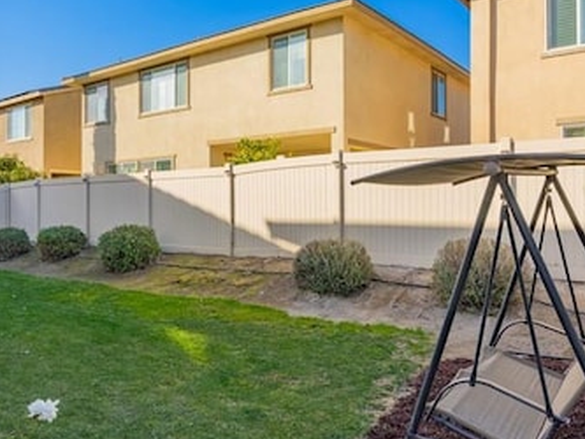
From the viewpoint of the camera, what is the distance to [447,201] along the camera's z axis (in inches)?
372

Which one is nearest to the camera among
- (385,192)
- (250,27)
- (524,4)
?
(385,192)

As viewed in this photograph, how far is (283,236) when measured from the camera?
1140 cm

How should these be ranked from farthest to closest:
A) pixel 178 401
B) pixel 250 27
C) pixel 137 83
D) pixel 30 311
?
pixel 137 83
pixel 250 27
pixel 30 311
pixel 178 401

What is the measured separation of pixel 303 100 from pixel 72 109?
13.3 meters

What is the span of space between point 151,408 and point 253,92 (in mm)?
12193

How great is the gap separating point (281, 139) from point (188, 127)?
3.60 metres

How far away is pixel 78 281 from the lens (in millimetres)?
11732

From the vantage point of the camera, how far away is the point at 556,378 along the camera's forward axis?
3.95 m

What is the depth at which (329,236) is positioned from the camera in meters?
10.6

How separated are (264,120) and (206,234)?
4.15 meters

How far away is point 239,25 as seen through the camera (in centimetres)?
1520

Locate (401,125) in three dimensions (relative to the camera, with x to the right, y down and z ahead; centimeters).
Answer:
(313, -274, 1614)

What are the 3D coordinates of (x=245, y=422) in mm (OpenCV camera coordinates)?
(-359, 1503, 4204)

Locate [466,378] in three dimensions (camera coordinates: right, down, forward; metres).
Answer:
(1.08, 0.98, 3.55)

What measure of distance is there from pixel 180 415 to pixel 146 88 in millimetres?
15749

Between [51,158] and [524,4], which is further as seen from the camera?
[51,158]

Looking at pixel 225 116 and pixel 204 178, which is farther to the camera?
pixel 225 116

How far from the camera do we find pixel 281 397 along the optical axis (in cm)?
473

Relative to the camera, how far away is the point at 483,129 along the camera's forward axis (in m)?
12.4

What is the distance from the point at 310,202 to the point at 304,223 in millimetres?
437

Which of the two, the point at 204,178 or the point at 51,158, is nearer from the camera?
the point at 204,178

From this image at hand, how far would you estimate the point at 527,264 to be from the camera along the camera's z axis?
25.1ft
